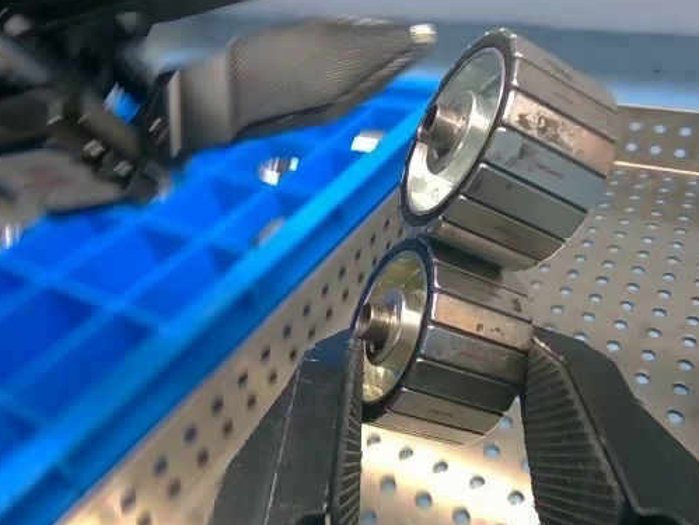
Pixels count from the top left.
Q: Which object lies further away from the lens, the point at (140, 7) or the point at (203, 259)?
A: the point at (203, 259)
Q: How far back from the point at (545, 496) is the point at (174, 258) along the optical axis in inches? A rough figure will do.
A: approx. 9 inches
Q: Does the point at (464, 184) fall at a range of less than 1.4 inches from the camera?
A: no
